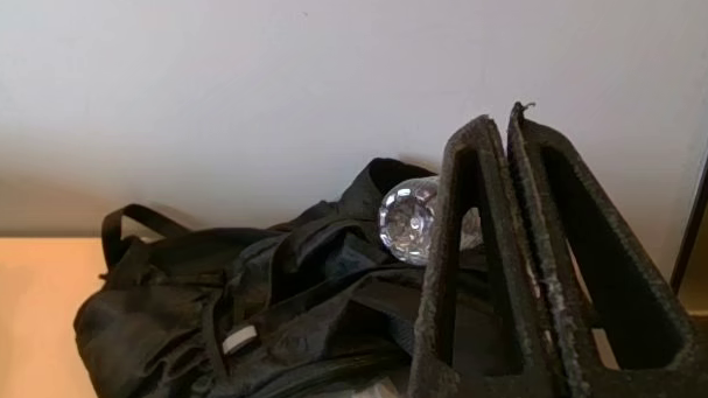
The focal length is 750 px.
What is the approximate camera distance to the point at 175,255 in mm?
725

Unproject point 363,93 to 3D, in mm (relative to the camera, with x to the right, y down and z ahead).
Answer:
(9, -93, 667)

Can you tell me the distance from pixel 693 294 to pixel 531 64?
1.376 feet

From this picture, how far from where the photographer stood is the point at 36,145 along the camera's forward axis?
760 millimetres

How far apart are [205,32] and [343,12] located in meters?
0.119

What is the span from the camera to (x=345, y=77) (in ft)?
2.151

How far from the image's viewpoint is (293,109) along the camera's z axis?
27.05 inches

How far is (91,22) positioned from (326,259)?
282 millimetres

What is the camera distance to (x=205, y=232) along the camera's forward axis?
74.5 centimetres

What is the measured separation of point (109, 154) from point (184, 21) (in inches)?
7.55

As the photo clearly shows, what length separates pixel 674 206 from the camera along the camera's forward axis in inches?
29.43

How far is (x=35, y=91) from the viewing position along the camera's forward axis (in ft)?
2.319

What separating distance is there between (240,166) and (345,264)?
0.547ft

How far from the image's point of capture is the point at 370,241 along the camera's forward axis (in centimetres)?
63.5

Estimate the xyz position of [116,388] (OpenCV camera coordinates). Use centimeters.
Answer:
(-19.8, 15.9, 65.1)

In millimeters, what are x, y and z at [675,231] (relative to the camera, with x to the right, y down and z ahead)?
(342, 35, 778)

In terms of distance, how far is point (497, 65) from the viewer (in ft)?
2.064

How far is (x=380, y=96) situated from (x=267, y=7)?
12.6cm
